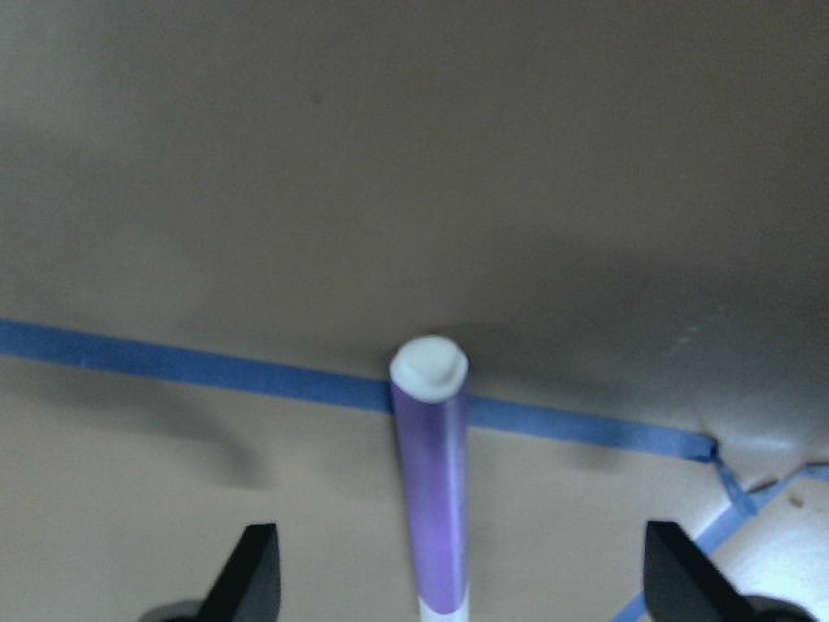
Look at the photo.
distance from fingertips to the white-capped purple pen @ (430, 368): 0.058 m
